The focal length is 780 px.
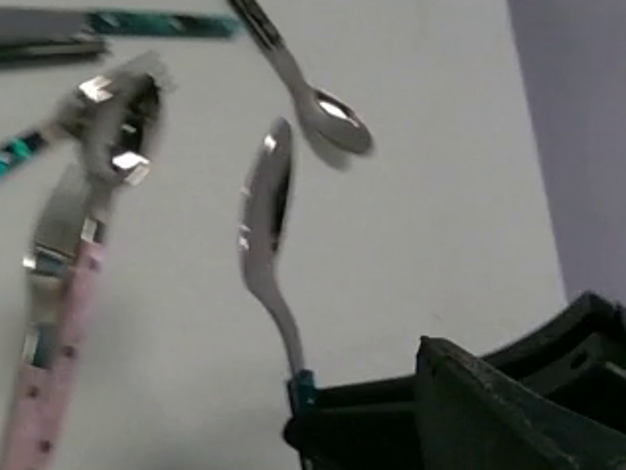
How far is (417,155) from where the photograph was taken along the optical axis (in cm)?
63.9

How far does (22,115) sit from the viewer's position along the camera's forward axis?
37.7 centimetres

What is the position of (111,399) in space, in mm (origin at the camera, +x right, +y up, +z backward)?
(-103, -85, -386)

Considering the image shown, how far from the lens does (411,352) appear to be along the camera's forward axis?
58.7 cm

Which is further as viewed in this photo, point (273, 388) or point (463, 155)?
point (463, 155)

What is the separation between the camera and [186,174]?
1.483 feet

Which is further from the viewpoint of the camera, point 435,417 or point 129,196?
point 129,196

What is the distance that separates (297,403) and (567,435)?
0.21 metres

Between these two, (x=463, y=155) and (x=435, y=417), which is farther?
(x=463, y=155)

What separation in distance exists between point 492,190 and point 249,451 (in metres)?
0.38

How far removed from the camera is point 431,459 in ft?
0.45

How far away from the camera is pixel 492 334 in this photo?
0.68m

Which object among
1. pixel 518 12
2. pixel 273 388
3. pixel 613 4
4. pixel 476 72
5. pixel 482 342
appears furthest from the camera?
pixel 518 12

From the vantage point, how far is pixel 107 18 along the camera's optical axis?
0.42 m

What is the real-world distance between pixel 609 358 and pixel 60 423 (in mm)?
247

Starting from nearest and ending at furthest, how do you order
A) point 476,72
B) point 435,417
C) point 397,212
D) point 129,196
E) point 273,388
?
point 435,417, point 129,196, point 273,388, point 397,212, point 476,72

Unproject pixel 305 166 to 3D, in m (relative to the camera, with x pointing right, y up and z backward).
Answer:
(-0.007, 0.046, -0.533)

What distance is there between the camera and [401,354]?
1.894 ft

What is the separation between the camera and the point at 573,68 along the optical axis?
0.84 metres

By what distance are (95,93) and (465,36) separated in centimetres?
42.4

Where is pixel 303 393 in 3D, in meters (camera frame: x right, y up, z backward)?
(-0.004, -0.062, -0.301)

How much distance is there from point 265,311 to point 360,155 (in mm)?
161

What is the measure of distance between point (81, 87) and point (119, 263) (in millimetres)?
96
